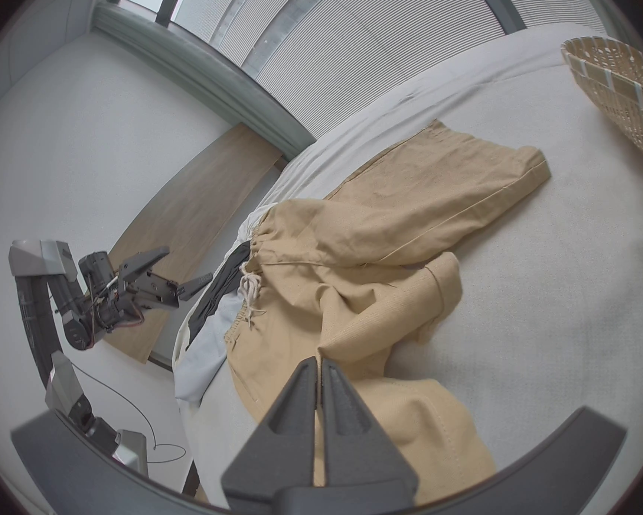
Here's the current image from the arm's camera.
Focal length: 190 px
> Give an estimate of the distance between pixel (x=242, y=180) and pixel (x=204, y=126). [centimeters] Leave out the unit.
52.0
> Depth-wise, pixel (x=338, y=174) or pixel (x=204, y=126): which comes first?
pixel (x=338, y=174)
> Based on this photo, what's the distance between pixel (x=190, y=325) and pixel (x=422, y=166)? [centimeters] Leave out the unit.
62.7
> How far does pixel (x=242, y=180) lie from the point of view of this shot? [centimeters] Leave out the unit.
106.7
